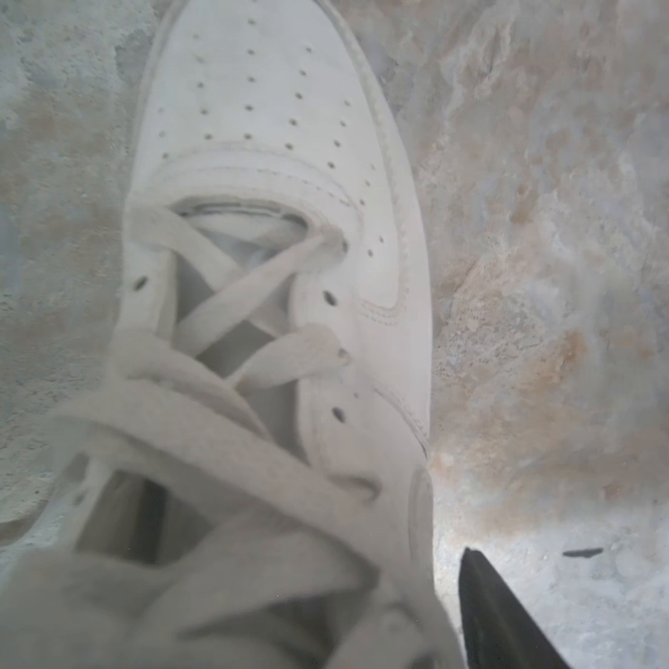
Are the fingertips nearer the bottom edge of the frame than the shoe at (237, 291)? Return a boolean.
True
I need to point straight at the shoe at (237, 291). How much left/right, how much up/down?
34 mm to the left; 59 mm up
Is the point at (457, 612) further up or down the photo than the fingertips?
Down
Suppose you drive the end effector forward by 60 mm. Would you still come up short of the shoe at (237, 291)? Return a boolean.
False
